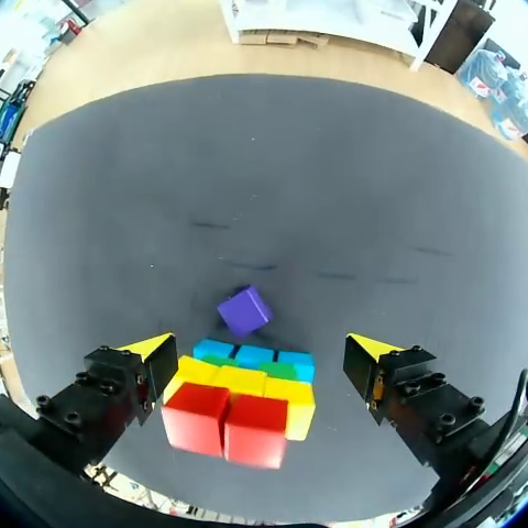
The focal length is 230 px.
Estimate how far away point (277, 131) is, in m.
0.201
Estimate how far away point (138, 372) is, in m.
0.061
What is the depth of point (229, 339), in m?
0.203
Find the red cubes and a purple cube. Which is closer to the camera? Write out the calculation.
Red cubes: pixel (230, 425), depth ≈ 8.5 cm
Purple cube: pixel (245, 311), depth ≈ 17.2 cm
Depths: 8.5 < 17.2
Closer to the camera: red cubes
